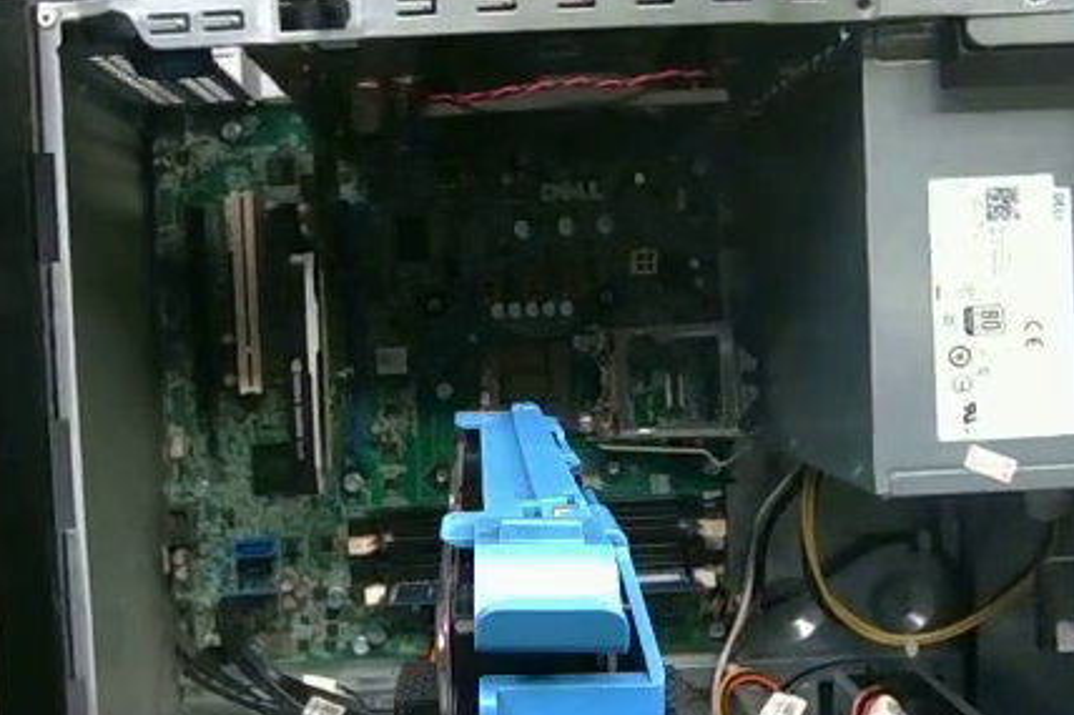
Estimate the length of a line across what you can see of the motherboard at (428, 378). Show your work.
Physical size ≈ 24.7 cm
Edge pixels: (167, 384), (747, 371)
Size in pixels = √((747 - 167)² + (384 - 371)²) = 580 px
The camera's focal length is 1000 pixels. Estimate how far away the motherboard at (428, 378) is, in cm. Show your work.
Distance from the camera = focal length × physical size / size in pixels = 1000 × 24.7 / 580 = 42.6 cm
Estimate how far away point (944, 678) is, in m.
0.440
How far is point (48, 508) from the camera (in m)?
0.279
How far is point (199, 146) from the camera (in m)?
0.431
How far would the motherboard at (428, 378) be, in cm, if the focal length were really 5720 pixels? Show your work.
Distance from the camera = focal length × physical size / size in pixels = 5720 × 24.7 / 580 = 243.6 cm
